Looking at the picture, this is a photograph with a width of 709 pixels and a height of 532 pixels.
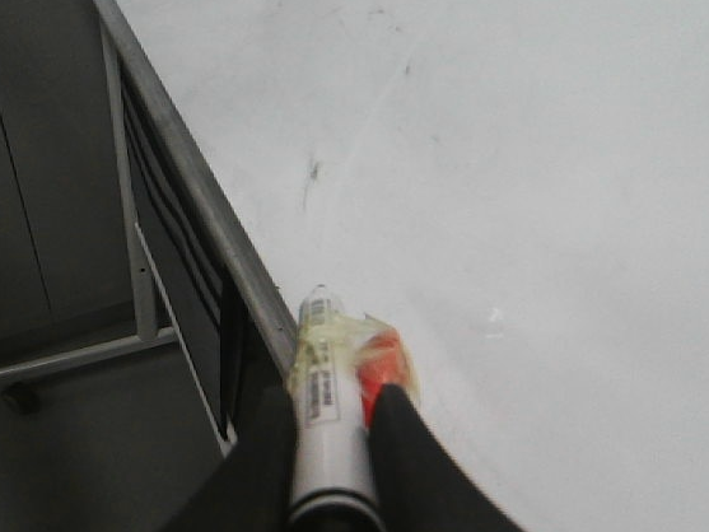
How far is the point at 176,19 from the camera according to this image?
19.87 inches

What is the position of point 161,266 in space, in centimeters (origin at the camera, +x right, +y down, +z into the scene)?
(-26.0, 0.1, 83.3)

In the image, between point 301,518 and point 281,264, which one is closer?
point 301,518

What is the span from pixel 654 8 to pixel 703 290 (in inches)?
4.97

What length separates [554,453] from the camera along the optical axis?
0.235 meters

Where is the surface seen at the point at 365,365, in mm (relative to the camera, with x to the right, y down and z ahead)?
(3, 28, 177)

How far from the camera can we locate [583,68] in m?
0.281

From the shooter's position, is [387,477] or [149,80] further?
[149,80]

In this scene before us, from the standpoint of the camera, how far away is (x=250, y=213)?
377 millimetres

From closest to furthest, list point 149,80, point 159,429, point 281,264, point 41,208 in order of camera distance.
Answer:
1. point 281,264
2. point 149,80
3. point 41,208
4. point 159,429

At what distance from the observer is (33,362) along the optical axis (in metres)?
1.183

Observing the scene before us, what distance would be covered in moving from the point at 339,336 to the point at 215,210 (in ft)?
0.778

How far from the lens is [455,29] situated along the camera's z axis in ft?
1.087

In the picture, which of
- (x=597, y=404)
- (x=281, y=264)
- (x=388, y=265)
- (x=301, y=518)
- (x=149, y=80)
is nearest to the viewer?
(x=301, y=518)

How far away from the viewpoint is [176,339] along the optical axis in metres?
1.296

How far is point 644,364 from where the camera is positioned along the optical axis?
0.229 metres

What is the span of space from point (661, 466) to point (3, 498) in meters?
1.172

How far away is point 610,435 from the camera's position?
227mm

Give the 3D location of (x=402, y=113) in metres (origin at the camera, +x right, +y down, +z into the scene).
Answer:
(0.025, -0.080, 0.333)

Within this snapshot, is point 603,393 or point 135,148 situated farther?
point 135,148

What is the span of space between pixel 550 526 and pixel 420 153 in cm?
17.8

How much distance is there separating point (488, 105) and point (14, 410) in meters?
1.185
